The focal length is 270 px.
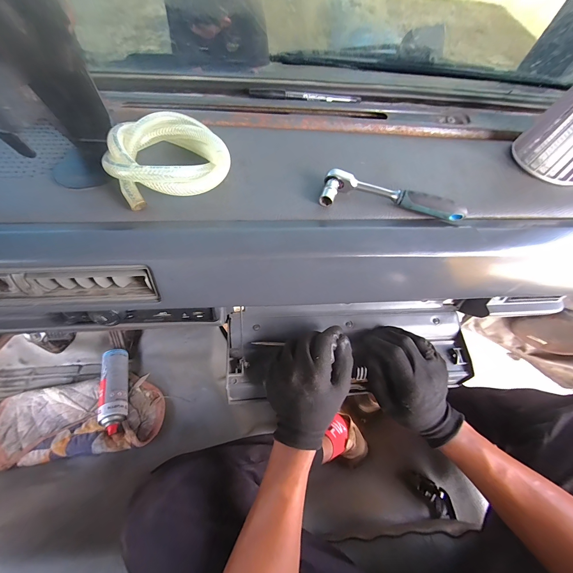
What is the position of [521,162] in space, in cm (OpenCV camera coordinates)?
(26.8, -14.1, 30.6)

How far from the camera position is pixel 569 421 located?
0.399 metres

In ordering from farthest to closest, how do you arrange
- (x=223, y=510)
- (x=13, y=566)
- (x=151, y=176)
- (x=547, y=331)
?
1. (x=547, y=331)
2. (x=13, y=566)
3. (x=223, y=510)
4. (x=151, y=176)

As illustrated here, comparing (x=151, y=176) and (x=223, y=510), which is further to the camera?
(x=223, y=510)

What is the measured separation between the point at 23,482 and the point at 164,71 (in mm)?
984

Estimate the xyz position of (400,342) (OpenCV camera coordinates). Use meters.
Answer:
(0.152, 0.074, 0.358)

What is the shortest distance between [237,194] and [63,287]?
7.00 inches

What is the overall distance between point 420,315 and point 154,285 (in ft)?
1.253

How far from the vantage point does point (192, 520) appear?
334 mm

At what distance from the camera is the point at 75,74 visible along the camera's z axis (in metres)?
0.221

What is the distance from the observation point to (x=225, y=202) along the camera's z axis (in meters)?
0.257

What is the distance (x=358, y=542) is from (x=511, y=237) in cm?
49.8

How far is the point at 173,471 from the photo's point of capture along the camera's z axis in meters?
0.376

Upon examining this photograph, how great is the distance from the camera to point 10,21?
0.191m

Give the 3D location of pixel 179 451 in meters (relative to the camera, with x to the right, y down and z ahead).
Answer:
(-0.272, 0.422, 0.685)

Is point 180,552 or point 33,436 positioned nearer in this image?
point 180,552

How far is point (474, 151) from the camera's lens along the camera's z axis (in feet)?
1.030

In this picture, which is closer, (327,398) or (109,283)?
(109,283)

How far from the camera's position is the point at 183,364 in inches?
32.08

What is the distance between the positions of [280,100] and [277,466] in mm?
452

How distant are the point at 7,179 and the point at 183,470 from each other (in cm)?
39.7

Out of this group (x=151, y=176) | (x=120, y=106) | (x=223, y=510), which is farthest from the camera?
(x=223, y=510)

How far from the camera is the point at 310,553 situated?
365 millimetres
